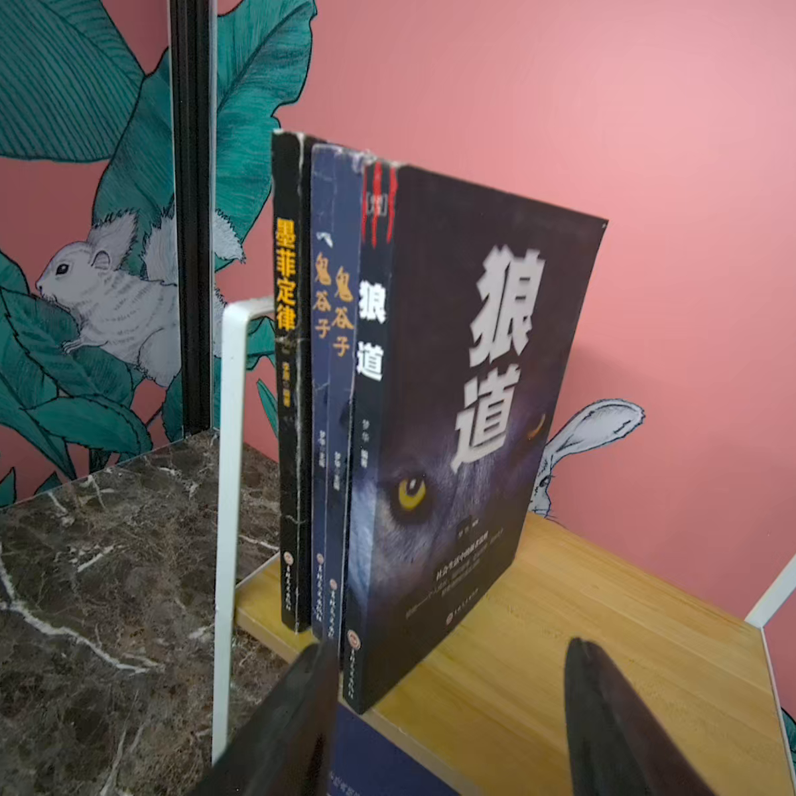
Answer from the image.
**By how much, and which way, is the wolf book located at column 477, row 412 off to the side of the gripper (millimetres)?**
right by 16 millimeters

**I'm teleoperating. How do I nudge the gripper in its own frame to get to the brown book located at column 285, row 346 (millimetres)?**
left by 61 millimeters, up by 30 millimeters, forward by 106 millimeters

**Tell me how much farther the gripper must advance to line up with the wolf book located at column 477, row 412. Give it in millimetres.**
~120 millimeters

